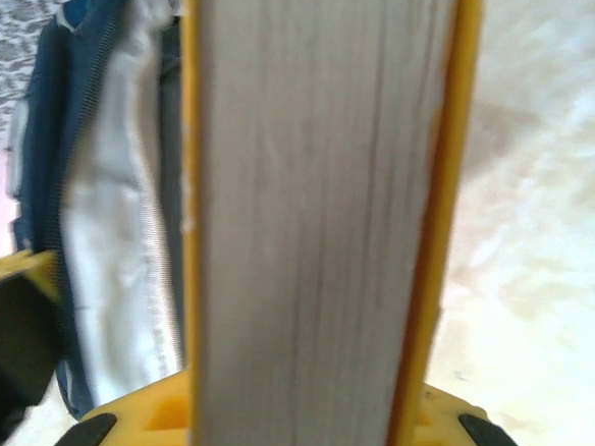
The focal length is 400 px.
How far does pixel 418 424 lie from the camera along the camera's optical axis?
6.1 centimetres

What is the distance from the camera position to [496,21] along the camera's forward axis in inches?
8.86

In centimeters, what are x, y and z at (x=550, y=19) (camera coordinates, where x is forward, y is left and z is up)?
(21.0, -13.2, 10.7)

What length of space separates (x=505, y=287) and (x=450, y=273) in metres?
0.029

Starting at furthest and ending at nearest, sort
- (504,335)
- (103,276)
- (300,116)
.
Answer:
(504,335) → (103,276) → (300,116)

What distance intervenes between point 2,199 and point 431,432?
2.235 ft

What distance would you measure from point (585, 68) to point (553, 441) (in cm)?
18.9

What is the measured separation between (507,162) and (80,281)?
0.224 m

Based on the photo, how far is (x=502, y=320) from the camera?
221 millimetres

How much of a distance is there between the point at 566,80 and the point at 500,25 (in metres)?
0.048

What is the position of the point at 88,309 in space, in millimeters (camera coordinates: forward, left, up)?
(174, 93, -38)

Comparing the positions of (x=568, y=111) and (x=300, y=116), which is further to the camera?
(x=568, y=111)

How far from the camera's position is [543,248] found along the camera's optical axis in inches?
8.29

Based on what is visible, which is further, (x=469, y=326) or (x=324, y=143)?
(x=469, y=326)

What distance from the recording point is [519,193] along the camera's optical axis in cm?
21.7

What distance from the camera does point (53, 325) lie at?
17.2 cm

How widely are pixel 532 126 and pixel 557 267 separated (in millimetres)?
75

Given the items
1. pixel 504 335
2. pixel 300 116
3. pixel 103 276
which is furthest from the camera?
pixel 504 335

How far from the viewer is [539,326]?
0.692 feet

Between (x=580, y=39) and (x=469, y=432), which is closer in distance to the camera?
(x=469, y=432)

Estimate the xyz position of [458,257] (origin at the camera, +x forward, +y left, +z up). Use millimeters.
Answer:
(234, -93, -20)

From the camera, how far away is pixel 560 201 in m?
0.207

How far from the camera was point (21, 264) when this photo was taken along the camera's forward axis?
17.0 centimetres
